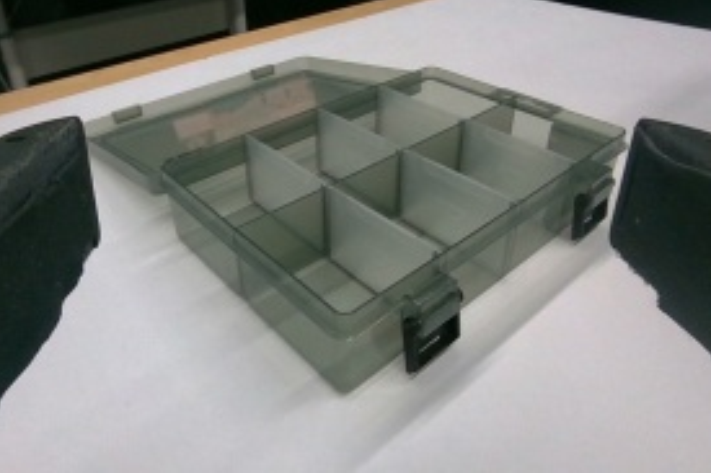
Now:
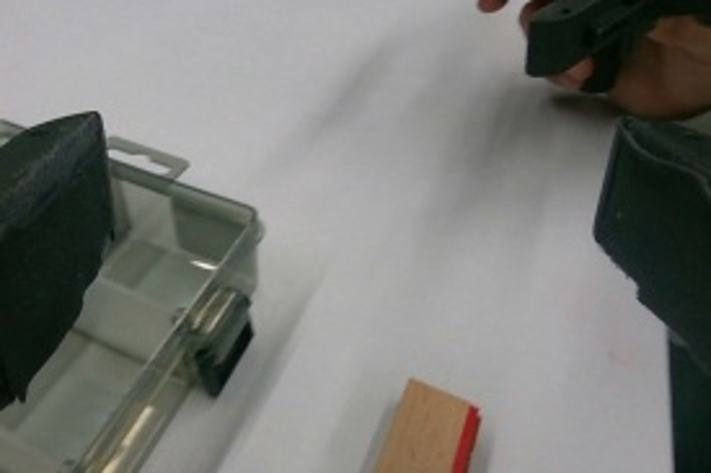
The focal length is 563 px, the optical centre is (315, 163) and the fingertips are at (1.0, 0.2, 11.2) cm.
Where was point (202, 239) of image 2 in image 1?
[568, 148]
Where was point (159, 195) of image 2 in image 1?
[543, 120]
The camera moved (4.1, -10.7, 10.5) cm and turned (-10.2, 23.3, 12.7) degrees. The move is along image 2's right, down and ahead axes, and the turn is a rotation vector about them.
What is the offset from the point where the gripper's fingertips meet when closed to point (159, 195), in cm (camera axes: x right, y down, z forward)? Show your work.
Same point in image 1: (543, 120)
Lens distortion: small
Corrected for the turn = (543, 120) rotated by (10.2, -23.3, -12.7) degrees = (282, 0)
Disparity in y = 0 - 195 = -195 px
Pixels from centre = 0 - 163 = -163 px
Depth = (focal length * move down - pixels from centre * move ahead) / disparity = (563 * (-10.7) - (-163) * 10.5) / (-195) = (-6024.1 - (-1711.5)) / (-195) = -4312.6 / (-195) = 22.1 cm
Right of the camera = (x - centre x) * depth / focal length = (159 - 315) * 22.1 / 563 = -6.1 cm
Down from the camera = (y - centre y) * depth / focal length = (195 - 163) * 22.1 / 563 = 1.3 cm
From the fingertips = (right, down, depth) - fingertips = (-6.1, 1.3, 22.1) - (1.0, 0.2, 11.2) = (-7.1, 1.1, 10.9) cm
Between the fingers? no
